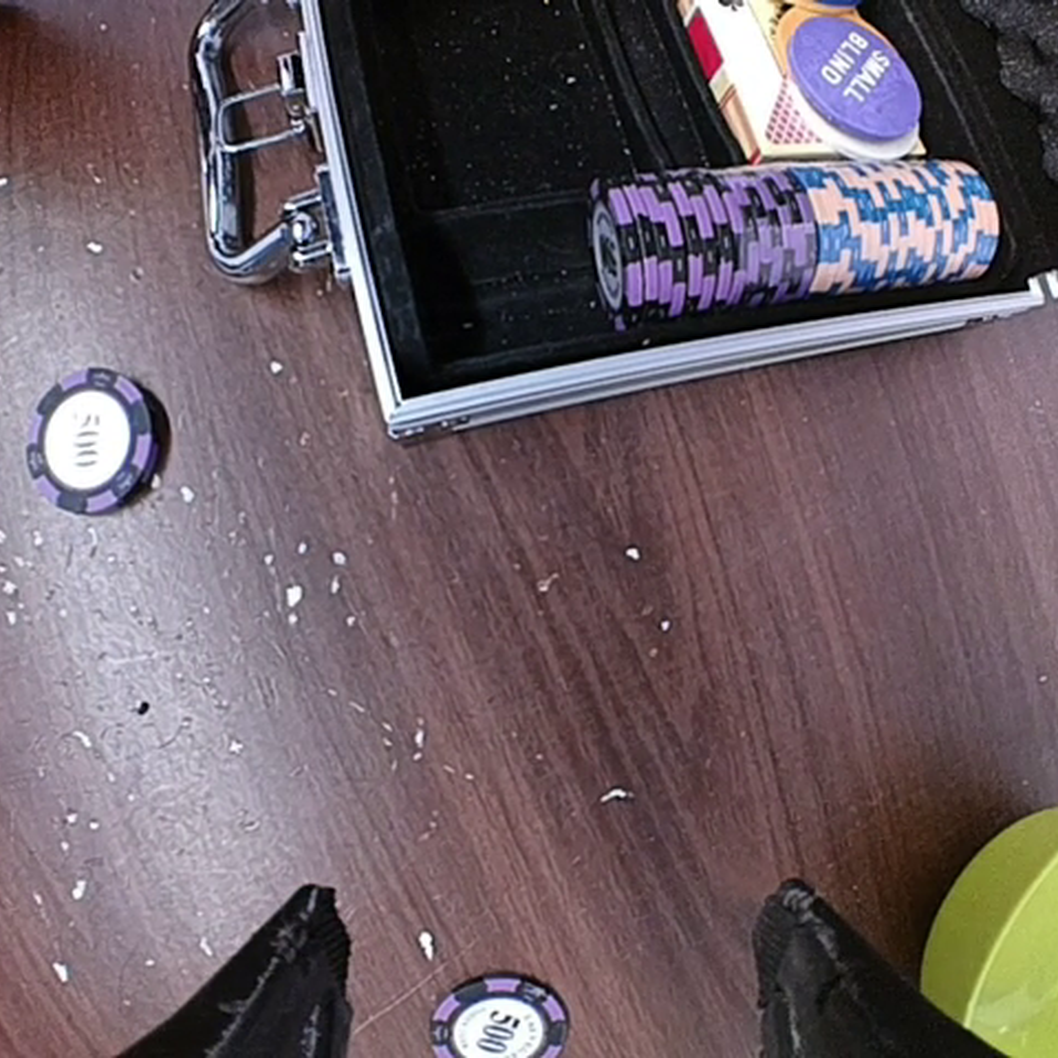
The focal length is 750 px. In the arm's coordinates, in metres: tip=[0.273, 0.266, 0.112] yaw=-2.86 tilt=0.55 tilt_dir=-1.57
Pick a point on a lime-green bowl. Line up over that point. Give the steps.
Lime-green bowl: at (1056, 931)
Where the gripper would land: (489, 771)
Error right in the picture ≈ 0.204 m
Error up in the picture ≈ -0.086 m
Picture right, in the arm's axes = (cos(yaw), sin(yaw)) = (cos(-2.86), sin(-2.86)) = (-0.961, -0.278)
Picture up, in the arm's axes = (-sin(yaw), cos(yaw)) = (0.278, -0.961)
Move = error right × picture right + error up × picture up = 0.204 × (-0.961, -0.278) + (-0.086) × (0.278, -0.961) = (-0.220, 0.026) m
Target = tip + move = (0.273, 0.266) + (-0.220, 0.026) = (0.053, 0.292) m
Length of the move = √((-0.220)² + 0.026²) = 0.222 m
Lined up already (within 0.02 m)? 0.222 ≥ 0.02, so no
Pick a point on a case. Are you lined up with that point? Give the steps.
Case: at (466, 120)
Where the gripper would land: (489, 771)
Error right in the picture ≈ -0.008 m
Error up in the picture ≈ 0.185 m
Picture right, in the arm's axes = (cos(yaw), sin(yaw)) = (cos(-2.86), sin(-2.86)) = (-0.961, -0.278)
Picture up, in the arm's axes = (-sin(yaw), cos(yaw)) = (0.278, -0.961)
Move = error right × picture right + error up × picture up = -0.008 × (-0.961, -0.278) + 0.185 × (0.278, -0.961) = (0.059, -0.176) m
Target = tip + move = (0.273, 0.266) + (0.059, -0.176) = (0.332, 0.090) m
Length of the move = √(0.059² + (-0.176)²) = 0.186 m
Lined up (within 0.02 m)? 0.186 ≥ 0.02, so no
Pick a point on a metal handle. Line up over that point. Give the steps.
Metal handle: at (303, 241)
Where the gripper would land: (489, 771)
Error right in the picture ≈ -0.048 m
Error up in the picture ≈ 0.132 m
Picture right, in the arm's axes = (cos(yaw), sin(yaw)) = (cos(-2.86), sin(-2.86)) = (-0.961, -0.278)
Picture up, in the arm's axes = (-sin(yaw), cos(yaw)) = (0.278, -0.961)
Move = error right × picture right + error up × picture up = -0.048 × (-0.961, -0.278) + 0.132 × (0.278, -0.961) = (0.083, -0.114) m
Target = tip + move = (0.273, 0.266) + (0.083, -0.114) = (0.356, 0.152) m
Length of the move = √(0.083² + (-0.114)²) = 0.141 m
Lined up already (within 0.02 m)? 0.141 ≥ 0.02, so no
